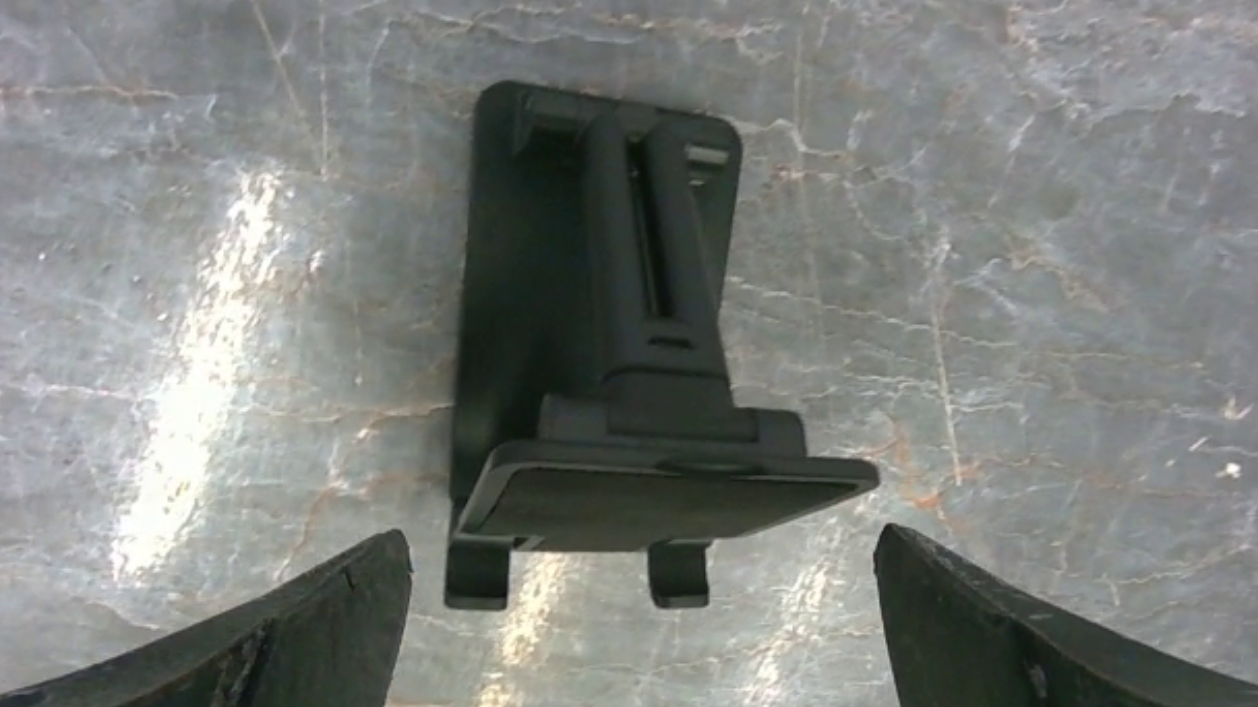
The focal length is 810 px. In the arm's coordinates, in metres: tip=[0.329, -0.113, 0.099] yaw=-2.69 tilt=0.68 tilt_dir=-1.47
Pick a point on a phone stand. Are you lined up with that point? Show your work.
Phone stand: pixel (630, 397)
Spot straight below the gripper: (621, 523)
Offset right in the picture ≈ -0.002 m
Offset up in the picture ≈ 0.029 m
Picture right, in the arm's axes = (cos(yaw), sin(yaw)) = (cos(-2.69), sin(-2.69)) = (-0.900, -0.436)
Picture up, in the arm's axes = (-sin(yaw), cos(yaw)) = (0.436, -0.900)
Move = offset right × picture right + offset up × picture up = -0.002 × (-0.900, -0.436) + 0.029 × (0.436, -0.900) = (0.014, -0.025) m
Goal = tip + move = (0.329, -0.113) + (0.014, -0.025) = (0.343, -0.138) m
Length of the move = √(0.014² + (-0.025)²) = 0.029 m
Lined up (within 0.02 m)? 0.029 ≥ 0.02, so no
